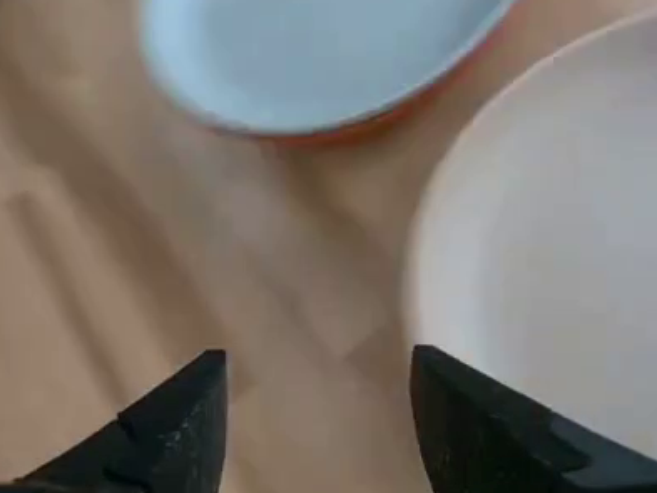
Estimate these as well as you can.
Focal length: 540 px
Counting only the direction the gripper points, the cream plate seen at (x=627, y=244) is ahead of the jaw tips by 9.3 centimetres.
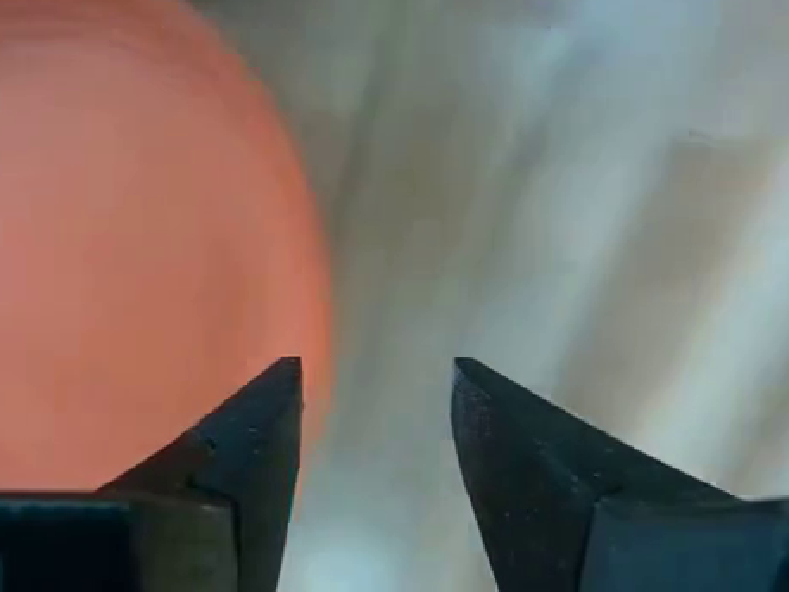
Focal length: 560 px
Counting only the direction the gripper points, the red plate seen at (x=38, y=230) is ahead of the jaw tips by 7.8 centimetres.
